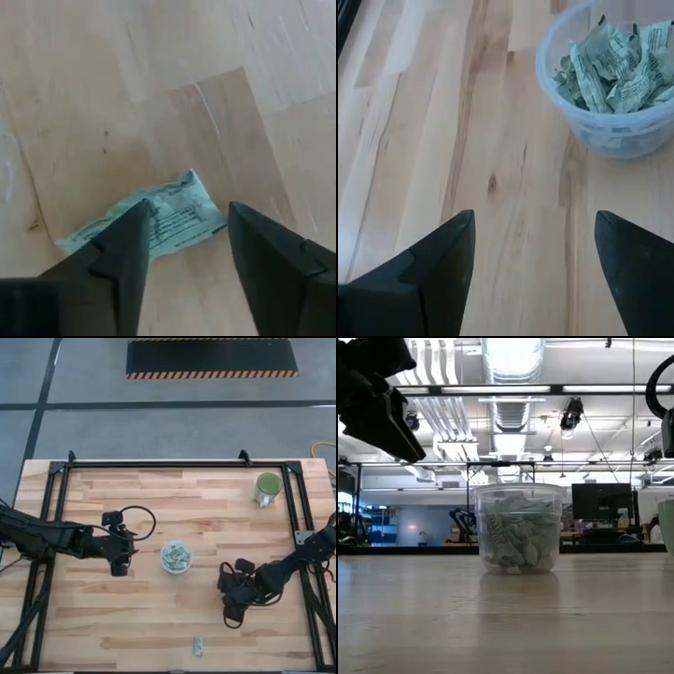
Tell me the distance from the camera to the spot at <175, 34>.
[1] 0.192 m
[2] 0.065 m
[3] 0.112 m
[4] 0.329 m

[3] 0.112 m

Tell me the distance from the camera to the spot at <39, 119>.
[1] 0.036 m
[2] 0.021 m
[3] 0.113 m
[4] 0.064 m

[3] 0.113 m

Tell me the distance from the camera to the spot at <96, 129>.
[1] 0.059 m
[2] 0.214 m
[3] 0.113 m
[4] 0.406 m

[3] 0.113 m

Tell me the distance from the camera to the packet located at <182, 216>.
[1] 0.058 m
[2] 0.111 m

[2] 0.111 m

